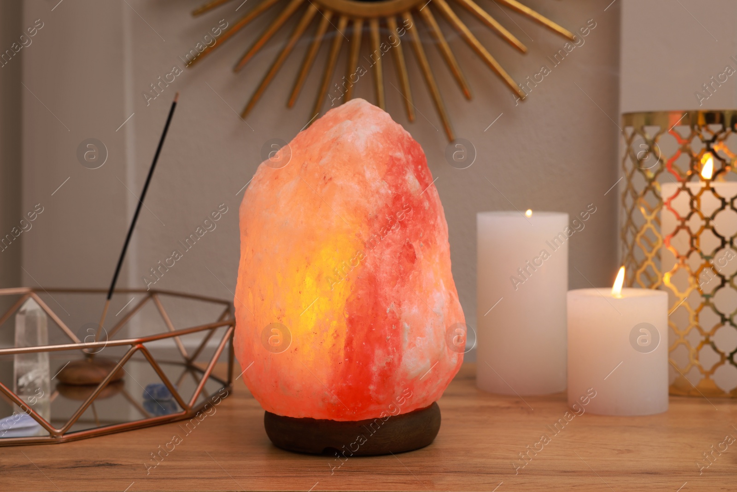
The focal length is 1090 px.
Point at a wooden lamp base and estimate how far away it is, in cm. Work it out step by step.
Location: (355, 434)
Edges: (268, 435), (439, 429)
Size in the image = √((439 - 268)² + (435 - 429)²) = 171 px
Actual size ≈ 9.3 cm
Distance from the camera = focal length · actual size / size in the image = 1090 · 9.3 / 171 = 59.3 cm
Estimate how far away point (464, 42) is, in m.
0.843
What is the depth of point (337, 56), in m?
0.842
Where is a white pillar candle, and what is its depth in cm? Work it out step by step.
Location: (522, 302)
Edges: (520, 393), (523, 215)
Size in the image = √((523 - 520)² + (393 - 215)²) = 178 px
Actual size ≈ 12.0 cm
Distance from the camera = focal length · actual size / size in the image = 1090 · 12.0 / 178 = 73.5 cm
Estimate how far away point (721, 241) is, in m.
0.716
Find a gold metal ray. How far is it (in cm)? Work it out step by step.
Location: (428, 74)
Edges: (405, 12), (452, 140)
Size in the image = √((452 - 405)² + (140 - 12)²) = 136 px
Actual size ≈ 10.5 cm
Distance from the camera = focal length · actual size / size in the image = 1090 · 10.5 / 136 = 84.2 cm
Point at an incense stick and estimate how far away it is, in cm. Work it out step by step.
Location: (136, 216)
Edges: (96, 340), (176, 94)
Size in the image = √((176 - 96)² + (340 - 94)²) = 259 px
Actual size ≈ 17.2 cm
Distance from the camera = focal length · actual size / size in the image = 1090 · 17.2 / 259 = 72.4 cm
